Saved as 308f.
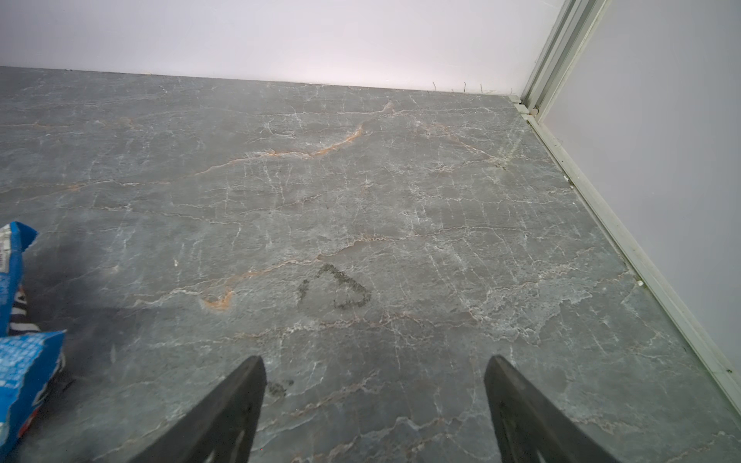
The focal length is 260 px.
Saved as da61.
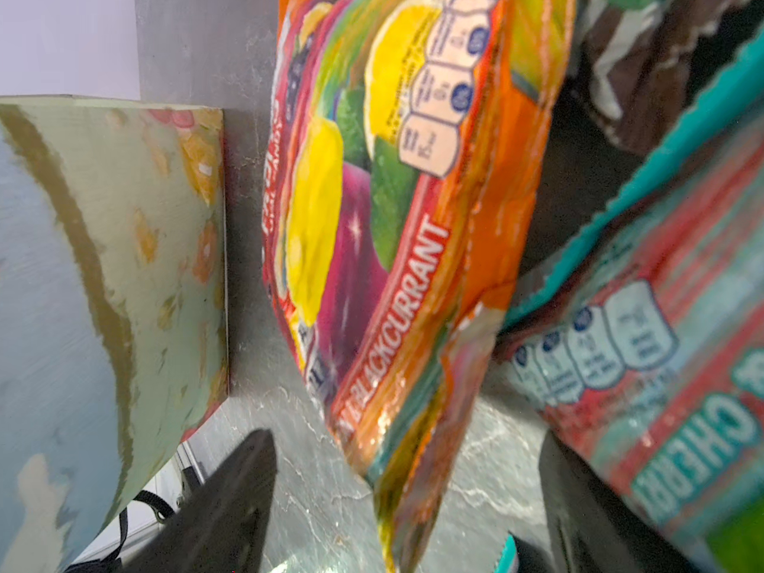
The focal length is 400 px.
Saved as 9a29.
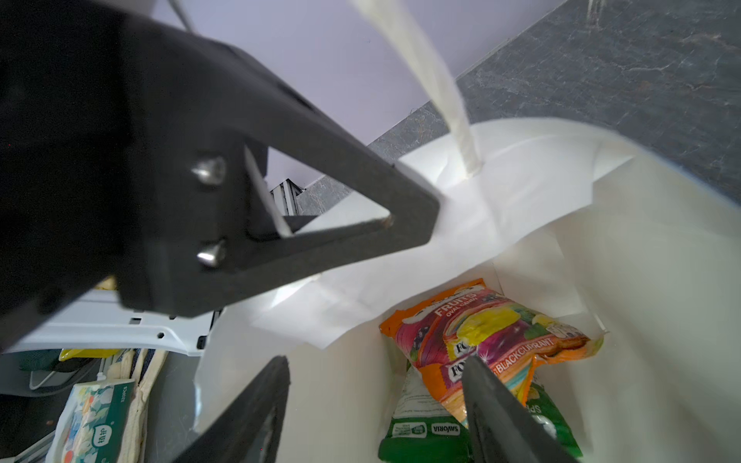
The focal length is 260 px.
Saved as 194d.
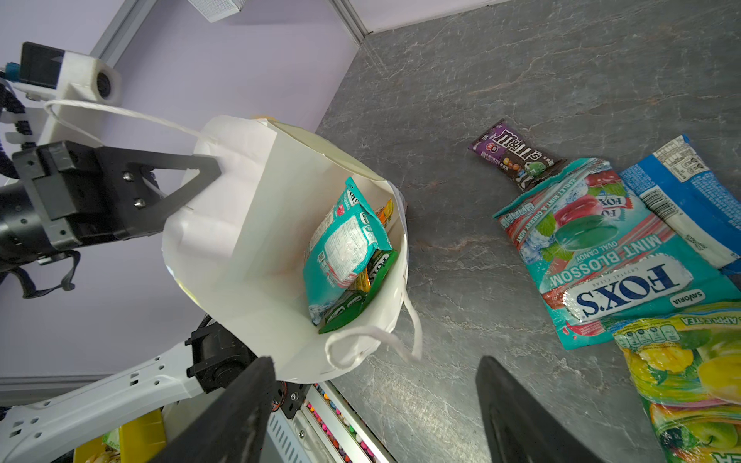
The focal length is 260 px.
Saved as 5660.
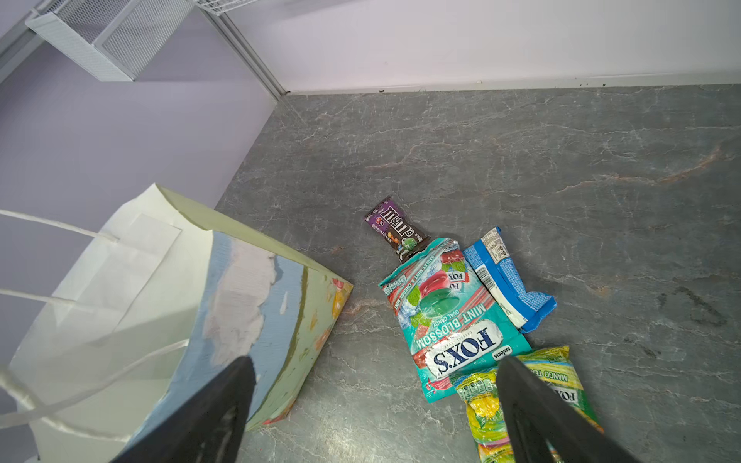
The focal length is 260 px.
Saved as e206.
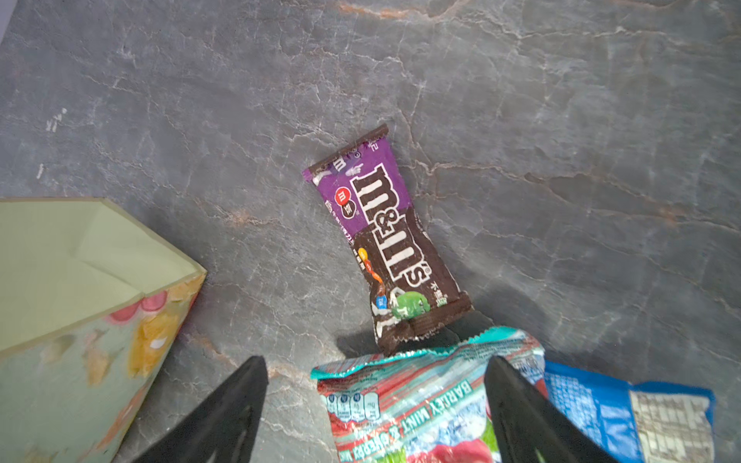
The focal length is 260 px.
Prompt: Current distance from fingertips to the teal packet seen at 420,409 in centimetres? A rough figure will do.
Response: Roughly 6cm.

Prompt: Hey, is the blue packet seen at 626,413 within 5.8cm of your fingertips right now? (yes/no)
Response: No.

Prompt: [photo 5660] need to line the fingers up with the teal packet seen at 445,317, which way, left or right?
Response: Right.

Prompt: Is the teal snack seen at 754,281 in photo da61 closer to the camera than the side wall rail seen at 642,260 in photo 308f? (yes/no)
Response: Yes.

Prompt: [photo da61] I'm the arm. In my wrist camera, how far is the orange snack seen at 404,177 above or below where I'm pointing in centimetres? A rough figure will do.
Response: Up: 6cm.

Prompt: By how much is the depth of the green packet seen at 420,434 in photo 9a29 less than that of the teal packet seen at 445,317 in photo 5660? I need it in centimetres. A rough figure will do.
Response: 12cm.

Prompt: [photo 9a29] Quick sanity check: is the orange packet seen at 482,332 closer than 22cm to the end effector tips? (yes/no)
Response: Yes.

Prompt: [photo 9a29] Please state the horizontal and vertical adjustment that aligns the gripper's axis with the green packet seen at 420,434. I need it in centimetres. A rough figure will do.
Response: Right: 4cm, down: 14cm.

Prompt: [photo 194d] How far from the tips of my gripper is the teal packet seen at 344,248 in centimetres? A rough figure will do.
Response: Roughly 20cm.

